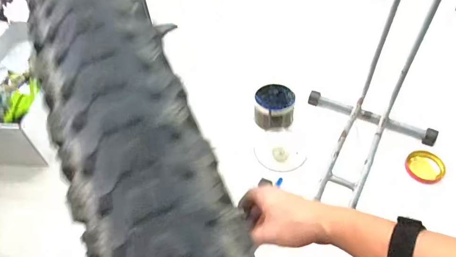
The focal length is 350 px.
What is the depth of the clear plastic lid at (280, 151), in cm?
101.2
